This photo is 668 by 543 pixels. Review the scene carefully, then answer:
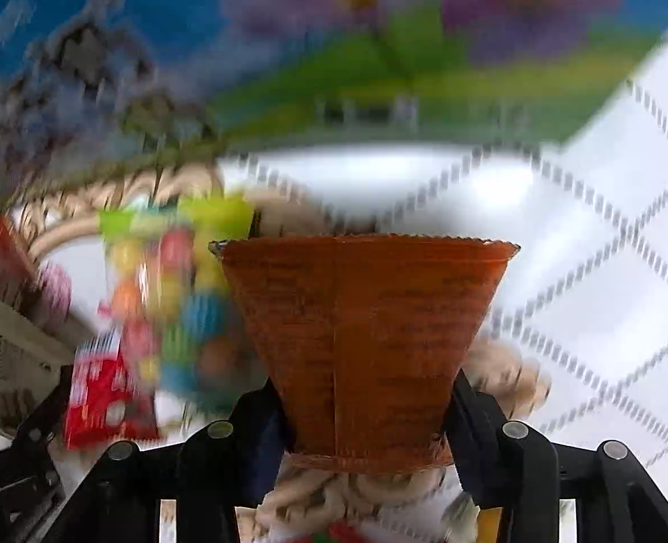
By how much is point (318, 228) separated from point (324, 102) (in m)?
0.045

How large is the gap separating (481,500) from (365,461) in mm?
39

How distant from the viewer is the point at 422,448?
0.296ft

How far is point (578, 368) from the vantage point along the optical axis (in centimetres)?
10.4

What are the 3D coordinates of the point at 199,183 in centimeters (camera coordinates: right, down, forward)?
(-5.1, -3.3, 12.3)

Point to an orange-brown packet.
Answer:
(369, 319)

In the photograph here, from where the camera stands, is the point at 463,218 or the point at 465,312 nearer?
the point at 465,312

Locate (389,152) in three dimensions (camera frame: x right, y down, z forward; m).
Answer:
(0.018, -0.040, 0.111)

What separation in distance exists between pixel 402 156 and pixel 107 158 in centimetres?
10.8

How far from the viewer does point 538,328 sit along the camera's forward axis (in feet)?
0.351

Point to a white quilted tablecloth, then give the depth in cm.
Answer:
[653,285], 9.4 cm

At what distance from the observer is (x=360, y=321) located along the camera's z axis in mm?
77

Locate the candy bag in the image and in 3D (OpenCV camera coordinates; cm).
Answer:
(182, 296), at (-5.5, 0.9, 11.8)

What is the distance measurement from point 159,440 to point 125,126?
0.450 feet

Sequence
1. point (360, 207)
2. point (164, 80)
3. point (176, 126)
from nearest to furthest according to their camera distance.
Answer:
point (164, 80) → point (176, 126) → point (360, 207)

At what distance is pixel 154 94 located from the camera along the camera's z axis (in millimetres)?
72

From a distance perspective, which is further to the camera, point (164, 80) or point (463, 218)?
point (463, 218)

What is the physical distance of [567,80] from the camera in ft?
0.192

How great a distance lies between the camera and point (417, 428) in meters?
0.088

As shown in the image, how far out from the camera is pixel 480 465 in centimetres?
6.6
